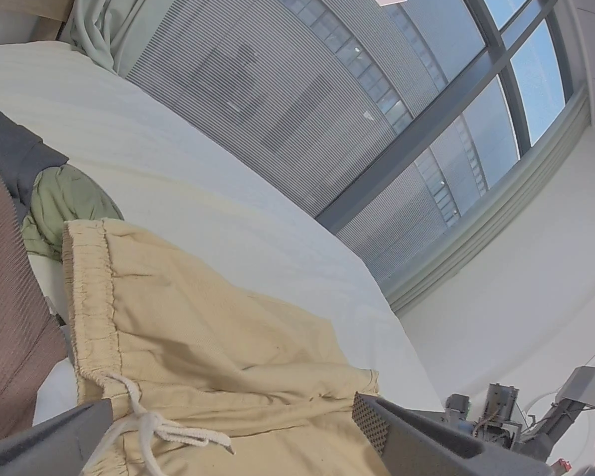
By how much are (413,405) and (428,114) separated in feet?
4.823

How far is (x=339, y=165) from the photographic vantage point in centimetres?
150.0

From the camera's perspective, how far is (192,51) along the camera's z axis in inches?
36.52

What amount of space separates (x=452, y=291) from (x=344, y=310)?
1.738 meters

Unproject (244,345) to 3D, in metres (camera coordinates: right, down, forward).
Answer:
(-0.051, 0.109, 0.245)

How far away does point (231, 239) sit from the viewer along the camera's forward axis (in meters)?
0.454

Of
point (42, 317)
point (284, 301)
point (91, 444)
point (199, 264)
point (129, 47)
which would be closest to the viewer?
point (91, 444)

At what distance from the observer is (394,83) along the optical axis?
1317mm

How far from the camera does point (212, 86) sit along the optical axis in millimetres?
1047

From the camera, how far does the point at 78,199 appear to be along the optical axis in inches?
7.13

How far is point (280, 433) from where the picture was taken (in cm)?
21.8

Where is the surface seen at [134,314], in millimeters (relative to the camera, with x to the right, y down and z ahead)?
(-105, 49, 141)

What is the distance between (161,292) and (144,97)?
903 mm

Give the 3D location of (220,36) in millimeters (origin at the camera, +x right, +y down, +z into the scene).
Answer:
(-270, -875, 935)

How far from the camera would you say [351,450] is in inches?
10.34

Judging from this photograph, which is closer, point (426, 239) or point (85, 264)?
point (85, 264)

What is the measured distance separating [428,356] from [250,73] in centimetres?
220.0

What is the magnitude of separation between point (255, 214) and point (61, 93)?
523mm

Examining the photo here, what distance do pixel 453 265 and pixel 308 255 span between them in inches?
62.83

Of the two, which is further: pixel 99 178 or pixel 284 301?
pixel 284 301

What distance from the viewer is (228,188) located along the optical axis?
0.651 m

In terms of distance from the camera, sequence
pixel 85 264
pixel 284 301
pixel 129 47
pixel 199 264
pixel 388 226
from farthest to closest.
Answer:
pixel 388 226 > pixel 129 47 > pixel 284 301 > pixel 199 264 > pixel 85 264

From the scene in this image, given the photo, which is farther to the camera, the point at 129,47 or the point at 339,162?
the point at 339,162
